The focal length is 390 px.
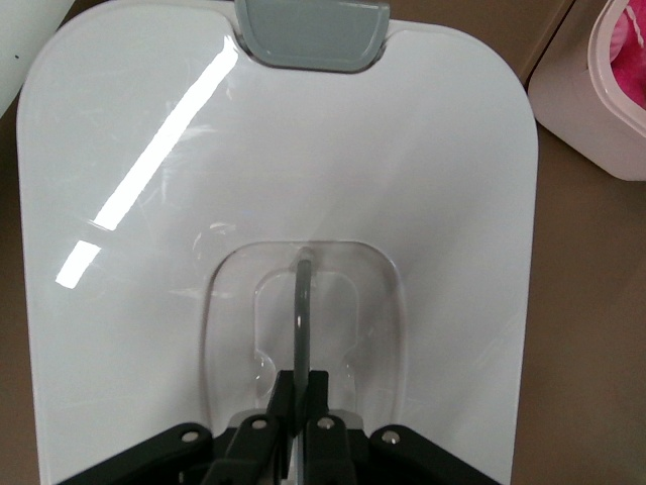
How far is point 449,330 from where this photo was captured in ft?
0.61

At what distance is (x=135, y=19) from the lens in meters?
0.15

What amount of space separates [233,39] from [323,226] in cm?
8.6

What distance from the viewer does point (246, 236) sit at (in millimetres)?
178

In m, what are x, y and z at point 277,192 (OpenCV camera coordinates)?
(-0.022, -0.024, 0.175)

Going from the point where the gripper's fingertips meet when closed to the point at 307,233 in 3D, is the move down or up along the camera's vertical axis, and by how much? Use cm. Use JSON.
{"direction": "up", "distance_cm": 6.8}

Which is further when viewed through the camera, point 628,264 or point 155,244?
point 628,264

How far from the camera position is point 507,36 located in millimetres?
447

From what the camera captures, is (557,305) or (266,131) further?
(557,305)

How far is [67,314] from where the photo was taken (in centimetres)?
16.2

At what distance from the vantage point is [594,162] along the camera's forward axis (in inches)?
18.03

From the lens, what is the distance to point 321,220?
0.591ft

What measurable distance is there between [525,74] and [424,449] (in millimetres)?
481

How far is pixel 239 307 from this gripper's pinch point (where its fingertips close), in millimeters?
49

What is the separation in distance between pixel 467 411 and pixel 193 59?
0.20 meters

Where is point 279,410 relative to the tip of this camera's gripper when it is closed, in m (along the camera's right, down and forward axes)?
(-0.005, -0.008, -0.036)

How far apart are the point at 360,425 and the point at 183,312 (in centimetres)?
9.4

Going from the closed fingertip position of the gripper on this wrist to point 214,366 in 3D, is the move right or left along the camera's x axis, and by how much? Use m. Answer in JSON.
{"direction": "left", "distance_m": 0.042}

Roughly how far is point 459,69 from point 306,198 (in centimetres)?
8.7

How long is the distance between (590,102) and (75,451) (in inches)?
17.86

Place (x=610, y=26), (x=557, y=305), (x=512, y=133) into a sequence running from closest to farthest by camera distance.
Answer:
(x=512, y=133)
(x=610, y=26)
(x=557, y=305)

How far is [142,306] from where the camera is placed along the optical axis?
0.17m

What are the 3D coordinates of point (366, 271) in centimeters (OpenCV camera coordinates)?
(1.9, 1.2, 18.6)

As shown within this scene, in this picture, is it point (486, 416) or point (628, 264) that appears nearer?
point (486, 416)

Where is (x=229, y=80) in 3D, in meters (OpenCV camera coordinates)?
(-0.039, -0.068, 0.159)

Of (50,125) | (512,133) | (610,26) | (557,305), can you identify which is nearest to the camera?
(50,125)

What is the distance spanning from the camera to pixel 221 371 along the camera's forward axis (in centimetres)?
18.4
